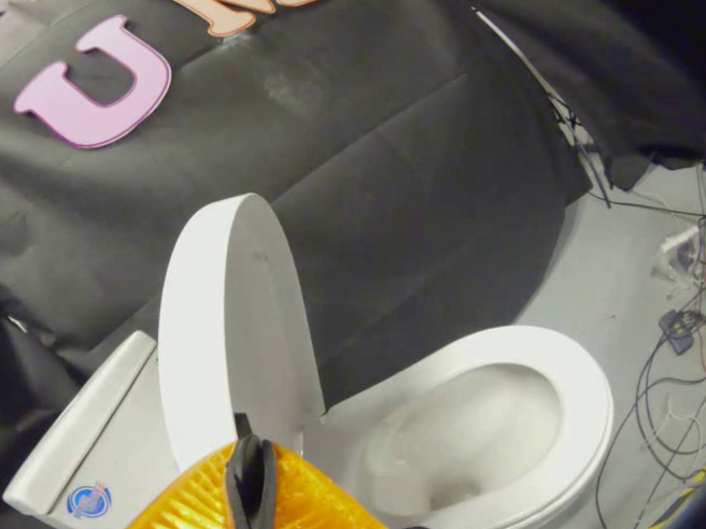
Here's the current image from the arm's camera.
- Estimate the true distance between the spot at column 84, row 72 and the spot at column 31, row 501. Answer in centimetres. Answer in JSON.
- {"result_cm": 77.5}
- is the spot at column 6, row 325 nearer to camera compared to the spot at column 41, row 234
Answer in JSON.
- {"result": true}
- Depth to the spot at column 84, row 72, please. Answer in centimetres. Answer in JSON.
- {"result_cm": 43.5}
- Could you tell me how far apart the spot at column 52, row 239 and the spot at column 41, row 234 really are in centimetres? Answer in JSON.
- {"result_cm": 2.8}
